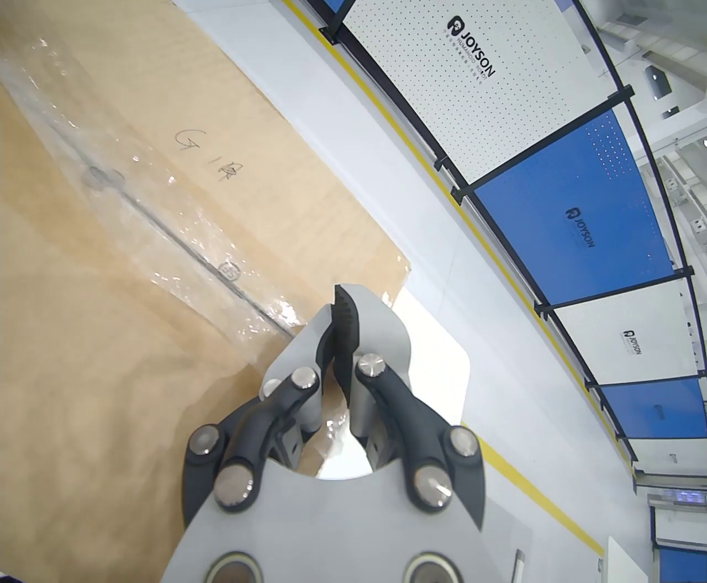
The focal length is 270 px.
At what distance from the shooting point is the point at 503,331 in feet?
6.440

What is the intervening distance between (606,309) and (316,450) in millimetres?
3230

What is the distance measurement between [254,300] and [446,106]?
2.275 meters

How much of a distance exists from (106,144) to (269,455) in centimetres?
13.6

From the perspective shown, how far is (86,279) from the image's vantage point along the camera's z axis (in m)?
0.090

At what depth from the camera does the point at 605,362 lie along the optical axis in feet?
8.653

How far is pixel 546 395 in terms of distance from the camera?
2077mm

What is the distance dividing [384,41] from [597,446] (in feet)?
13.309

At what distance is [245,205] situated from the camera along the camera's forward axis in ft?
0.444

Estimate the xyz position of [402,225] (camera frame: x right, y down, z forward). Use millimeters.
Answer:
(348, -378, 1605)

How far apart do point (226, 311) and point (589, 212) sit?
2.614 m

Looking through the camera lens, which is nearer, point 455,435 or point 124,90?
point 455,435

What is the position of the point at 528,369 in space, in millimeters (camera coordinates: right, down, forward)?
(1447, 637, 2025)

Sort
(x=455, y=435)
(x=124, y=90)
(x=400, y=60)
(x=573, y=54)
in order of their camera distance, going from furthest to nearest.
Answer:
(x=400, y=60)
(x=573, y=54)
(x=124, y=90)
(x=455, y=435)

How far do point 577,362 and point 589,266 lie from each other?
1.234 meters

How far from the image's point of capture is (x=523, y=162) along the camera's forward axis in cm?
184.0

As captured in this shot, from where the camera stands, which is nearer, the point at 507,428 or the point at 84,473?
the point at 84,473

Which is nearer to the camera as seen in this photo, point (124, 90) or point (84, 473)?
point (84, 473)

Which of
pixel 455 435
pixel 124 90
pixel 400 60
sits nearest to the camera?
pixel 455 435

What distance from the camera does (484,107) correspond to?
171.5 centimetres

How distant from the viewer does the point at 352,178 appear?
4.812ft

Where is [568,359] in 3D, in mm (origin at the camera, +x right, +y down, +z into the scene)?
(2285, 723, 2587)

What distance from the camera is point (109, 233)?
0.097 metres
